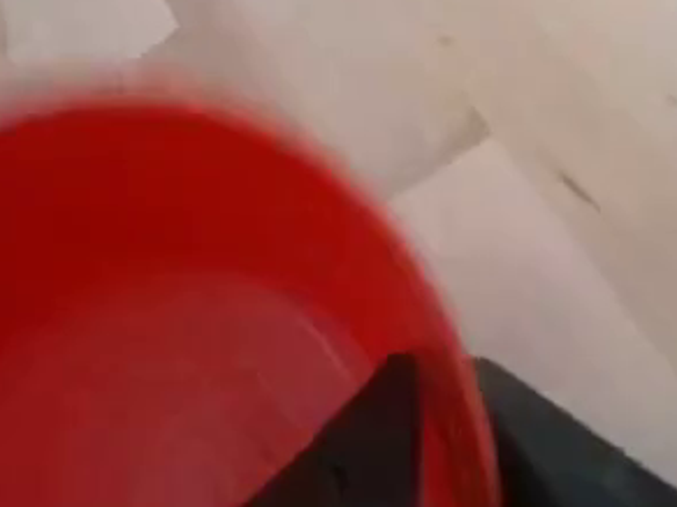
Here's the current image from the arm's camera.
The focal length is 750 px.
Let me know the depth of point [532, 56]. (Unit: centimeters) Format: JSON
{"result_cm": 15.5}
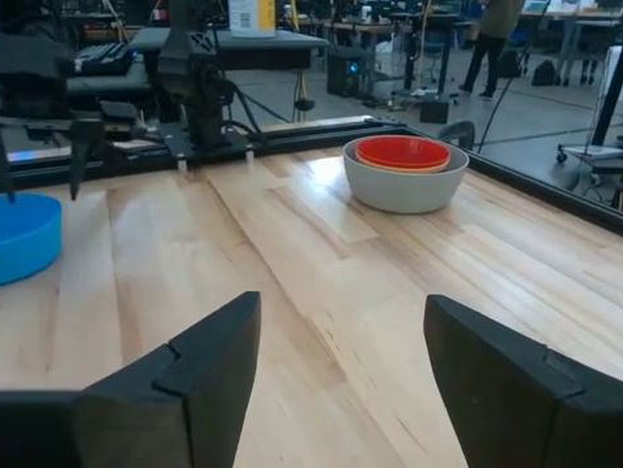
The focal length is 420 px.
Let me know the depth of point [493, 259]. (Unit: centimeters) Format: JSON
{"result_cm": 43.4}
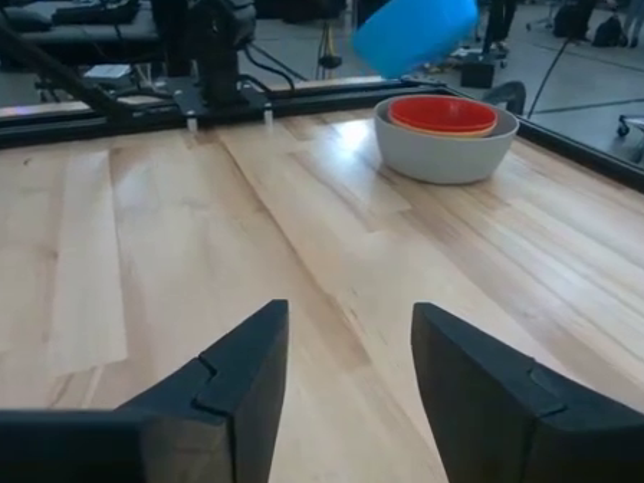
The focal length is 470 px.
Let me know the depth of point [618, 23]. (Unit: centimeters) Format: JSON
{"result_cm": 510.5}
